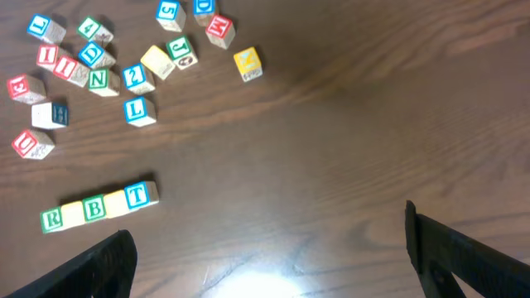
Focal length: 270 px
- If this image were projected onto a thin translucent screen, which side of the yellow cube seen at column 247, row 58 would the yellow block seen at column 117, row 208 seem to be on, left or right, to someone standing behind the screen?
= right
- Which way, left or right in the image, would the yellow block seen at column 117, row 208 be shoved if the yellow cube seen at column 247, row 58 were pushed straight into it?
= left
